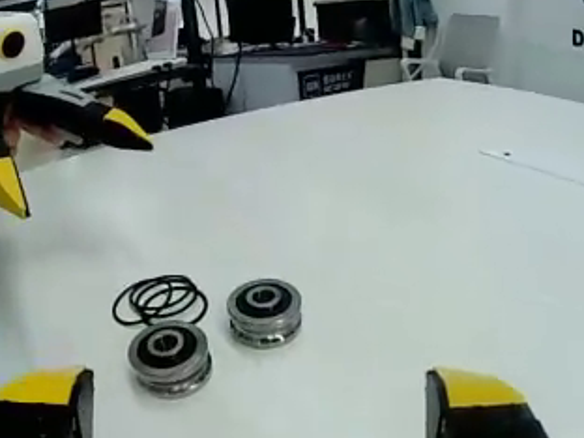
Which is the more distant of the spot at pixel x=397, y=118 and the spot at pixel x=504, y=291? spot at pixel x=397, y=118
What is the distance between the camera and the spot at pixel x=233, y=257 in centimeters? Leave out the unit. 29.8
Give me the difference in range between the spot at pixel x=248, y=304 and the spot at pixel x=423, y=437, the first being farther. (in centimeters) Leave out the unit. 6.7
